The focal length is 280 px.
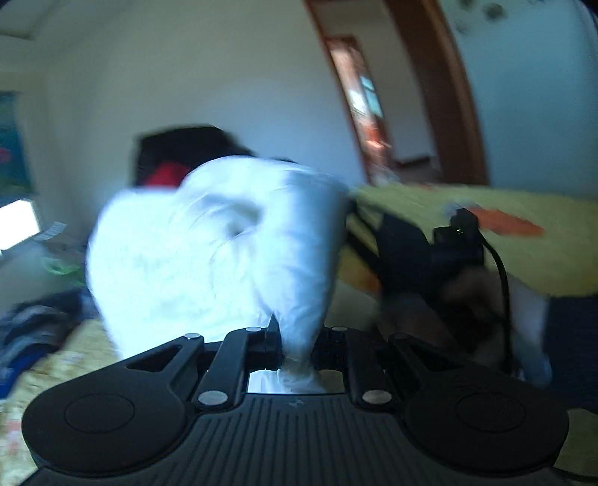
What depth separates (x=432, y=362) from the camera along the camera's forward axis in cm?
7.6

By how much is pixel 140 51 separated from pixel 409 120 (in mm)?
3209

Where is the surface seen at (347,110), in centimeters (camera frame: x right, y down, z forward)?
(39.8, -109.3, 199.8)

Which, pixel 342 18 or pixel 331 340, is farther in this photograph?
pixel 342 18

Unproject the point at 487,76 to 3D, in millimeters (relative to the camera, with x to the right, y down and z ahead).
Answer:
(842, -763, 840)

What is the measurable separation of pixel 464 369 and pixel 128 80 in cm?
274.9

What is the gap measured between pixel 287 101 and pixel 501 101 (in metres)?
1.539

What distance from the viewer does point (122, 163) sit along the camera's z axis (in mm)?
2057

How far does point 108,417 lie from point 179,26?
267.3 centimetres

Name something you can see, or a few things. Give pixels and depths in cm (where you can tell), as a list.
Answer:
- soft white garment [216, 246]
- yellow bedspread [523, 261]: 29.0 cm
- dark bag [179, 149]: 153.6 cm

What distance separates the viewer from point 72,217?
2.065 m

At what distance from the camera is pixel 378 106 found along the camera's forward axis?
3.206 meters

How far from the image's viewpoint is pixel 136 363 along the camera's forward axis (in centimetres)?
7.1

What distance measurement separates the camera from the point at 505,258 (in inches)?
12.45

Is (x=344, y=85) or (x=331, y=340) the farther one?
(x=344, y=85)

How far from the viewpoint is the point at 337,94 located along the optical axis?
1.947 metres

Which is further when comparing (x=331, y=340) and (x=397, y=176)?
(x=397, y=176)

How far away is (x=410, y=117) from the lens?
3157 millimetres
